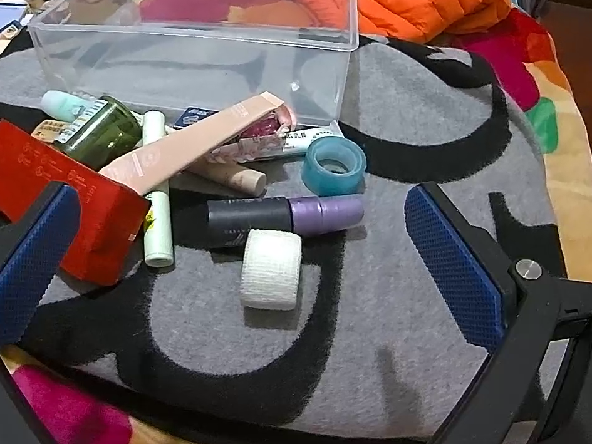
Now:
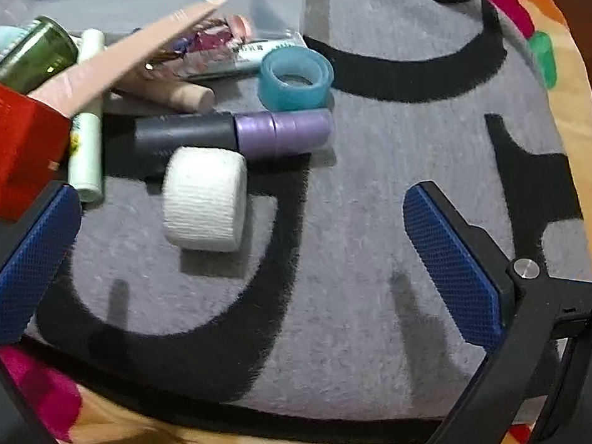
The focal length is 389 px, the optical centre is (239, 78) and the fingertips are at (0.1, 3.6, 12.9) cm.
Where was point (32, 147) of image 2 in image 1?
[115, 223]
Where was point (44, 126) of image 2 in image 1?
[125, 205]
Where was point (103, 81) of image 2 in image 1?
[174, 165]
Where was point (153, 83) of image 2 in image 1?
[215, 166]
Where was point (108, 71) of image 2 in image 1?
[178, 157]
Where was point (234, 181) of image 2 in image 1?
[297, 258]
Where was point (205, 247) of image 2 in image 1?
[269, 307]
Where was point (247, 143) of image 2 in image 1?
[299, 223]
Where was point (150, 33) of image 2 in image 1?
[213, 124]
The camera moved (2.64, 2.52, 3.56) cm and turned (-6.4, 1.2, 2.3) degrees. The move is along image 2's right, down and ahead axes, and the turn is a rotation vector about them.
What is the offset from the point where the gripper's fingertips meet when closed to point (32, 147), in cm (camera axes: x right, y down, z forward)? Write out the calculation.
Match in image 1: (115, 223)
Lens distortion: too large to triangulate
Depth ≈ 15.0 cm
Right of the camera ≈ -9.1 cm
Down from the camera ≈ 3.0 cm
From the fingertips = (right, down, depth) - fingertips = (-9.1, 3.0, 15.0) - (0.1, 3.6, 12.9) = (-9.2, -0.6, 2.1) cm
Would the fingertips close on that exact spot? no
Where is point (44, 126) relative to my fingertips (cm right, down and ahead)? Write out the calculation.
Match in image 1: (125, 205)
Lens distortion: too large to triangulate
Depth ≈ 15.3 cm
Right of the camera ≈ -8.5 cm
Down from the camera ≈ 2.1 cm
From the fingertips = (right, down, depth) - fingertips = (-8.5, 2.1, 15.3) - (0.1, 3.6, 12.9) = (-8.6, -1.5, 2.4) cm
Would the fingertips close on that exact spot? no
